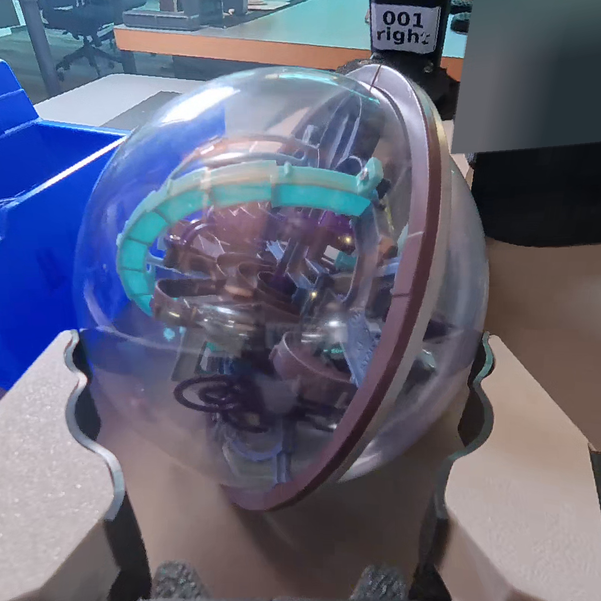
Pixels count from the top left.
**Question:** How far is the spot at pixel (x=157, y=259) from the turquoise track seen at (x=217, y=199), in inches?
**Answer:** About 0.9 inches apart.

**Question:** How far is the maze ball seen at (x=279, y=288) from the spot at pixel (x=86, y=523), in inches?
**Answer:** About 2.7 inches apart.

**Question:** How far is the spot at pixel (x=154, y=357) from the spot at pixel (x=579, y=324), in inches?
**Answer:** About 12.1 inches apart.

**Question:** How far is the spot at pixel (x=253, y=86) from the spot at pixel (x=368, y=155), in inches?
**Answer:** About 1.6 inches apart.

**Question:** Camera-to-maze ball seen at (x=279, y=288) range, in inches?
**Answer:** Roughly 4.2 inches from the viewpoint.

**Question:** Report the depth value at the spot at pixel (x=368, y=155). (in inches)
**Answer:** The camera is 4.6 inches from the spot at pixel (x=368, y=155).

**Question:** What depth does the camera see the spot at pixel (x=86, y=523) at, in inches?
**Answer:** Depth: 2.4 inches.

